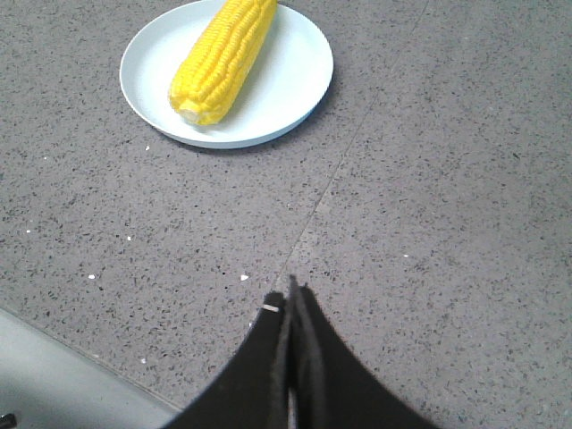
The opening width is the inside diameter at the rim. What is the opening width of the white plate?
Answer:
About 17.5 centimeters.
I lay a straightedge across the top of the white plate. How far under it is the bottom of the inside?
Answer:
About 1.7 centimeters.
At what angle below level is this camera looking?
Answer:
About 59°.
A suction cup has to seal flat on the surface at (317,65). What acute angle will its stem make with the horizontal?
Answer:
About 57°.
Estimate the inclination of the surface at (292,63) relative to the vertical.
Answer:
About 80°.
